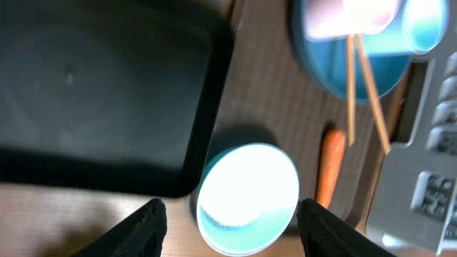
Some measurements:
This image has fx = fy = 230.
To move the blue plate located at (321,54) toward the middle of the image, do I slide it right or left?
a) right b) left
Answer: b) left
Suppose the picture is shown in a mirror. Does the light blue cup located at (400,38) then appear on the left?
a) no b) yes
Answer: b) yes
